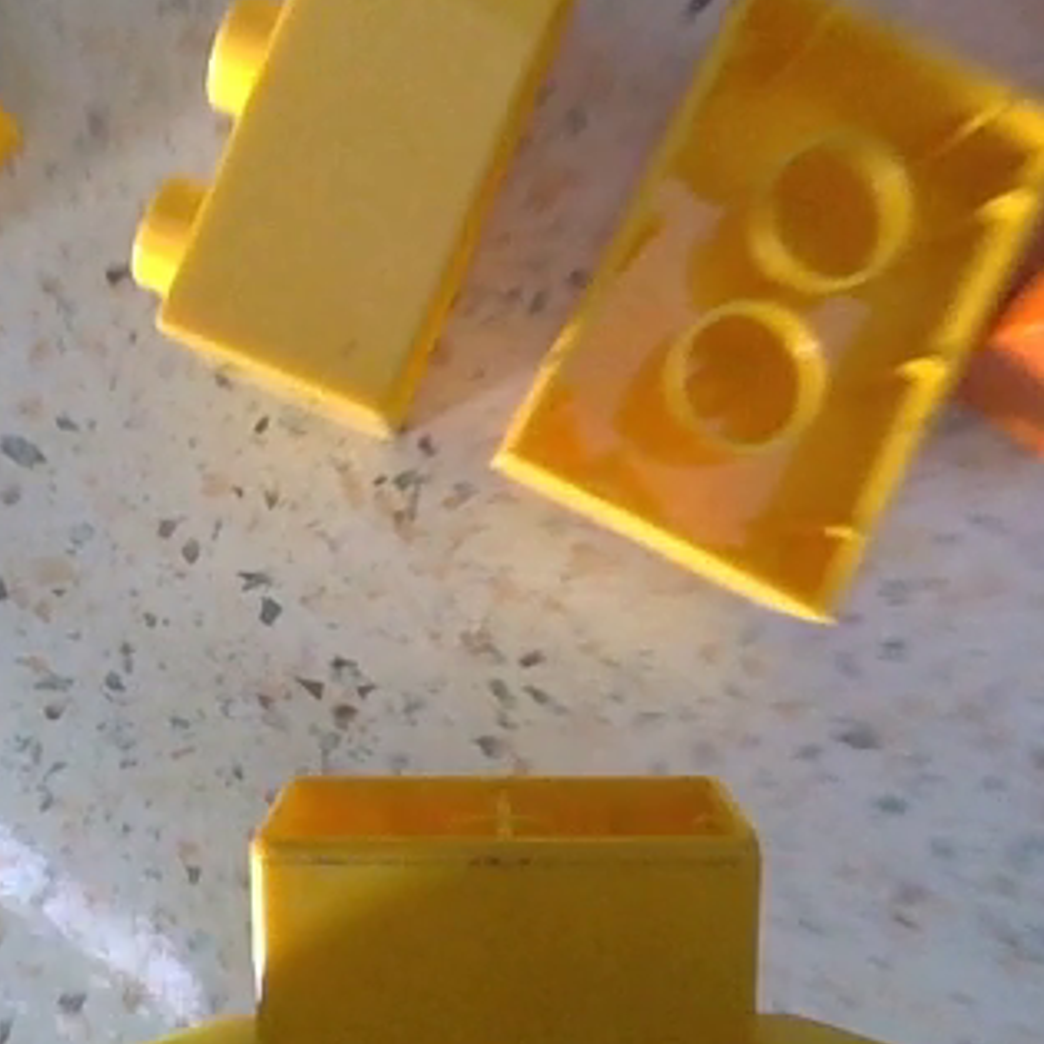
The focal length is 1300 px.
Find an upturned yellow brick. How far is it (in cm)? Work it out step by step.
Position in the image: (780, 293)
Edges: (655, 553), (923, 42)
Span in the image = √((923 − 655)² + (553 − 42)²) = 577 px
True span ≈ 4.9 cm
Distance = focal length × true span ÷ span in the image = 1300 × 4.9 ÷ 577 = 11.0 cm
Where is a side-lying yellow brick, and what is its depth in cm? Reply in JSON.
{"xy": [382, 111], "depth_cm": 9.9}
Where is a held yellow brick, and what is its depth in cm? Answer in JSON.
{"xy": [505, 989], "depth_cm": 7.9}
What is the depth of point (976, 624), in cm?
13.6
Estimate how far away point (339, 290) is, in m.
0.099
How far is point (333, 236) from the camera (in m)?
0.099
